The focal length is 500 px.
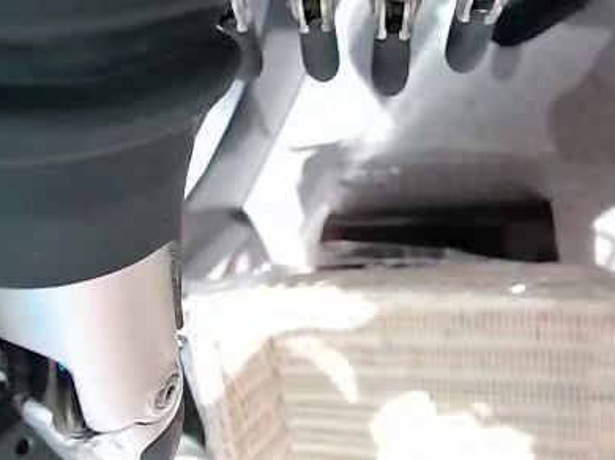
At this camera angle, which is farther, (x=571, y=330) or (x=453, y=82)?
(x=453, y=82)

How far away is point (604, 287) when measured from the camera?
30.5 centimetres

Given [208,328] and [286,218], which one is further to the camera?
[286,218]

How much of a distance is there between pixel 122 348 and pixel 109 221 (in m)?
0.02

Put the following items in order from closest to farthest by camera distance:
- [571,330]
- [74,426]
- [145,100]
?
[145,100] → [74,426] → [571,330]

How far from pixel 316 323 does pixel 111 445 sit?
359 mm

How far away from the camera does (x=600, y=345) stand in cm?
38.7

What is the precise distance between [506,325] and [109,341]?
1.269 ft

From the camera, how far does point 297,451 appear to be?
49.8 centimetres

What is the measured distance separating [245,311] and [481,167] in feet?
1.19

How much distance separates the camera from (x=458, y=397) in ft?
1.43

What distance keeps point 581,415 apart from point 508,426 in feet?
0.19

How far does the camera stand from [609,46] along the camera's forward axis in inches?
20.72

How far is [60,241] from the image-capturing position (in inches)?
2.53

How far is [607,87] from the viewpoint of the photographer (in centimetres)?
54.1

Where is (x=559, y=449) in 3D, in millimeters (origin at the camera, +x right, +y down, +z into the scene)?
(210, 183, 421)

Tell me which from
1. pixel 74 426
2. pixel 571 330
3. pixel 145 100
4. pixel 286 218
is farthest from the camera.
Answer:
pixel 286 218

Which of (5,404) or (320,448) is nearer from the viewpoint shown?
(5,404)

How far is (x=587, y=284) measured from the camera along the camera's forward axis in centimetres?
30.9

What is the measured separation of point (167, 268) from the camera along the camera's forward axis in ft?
0.26

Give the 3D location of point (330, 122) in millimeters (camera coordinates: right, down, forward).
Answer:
(31, -144, 651)

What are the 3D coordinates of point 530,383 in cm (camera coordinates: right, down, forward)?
(18.4, 12.6, 41.3)

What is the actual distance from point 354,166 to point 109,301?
1.986 ft
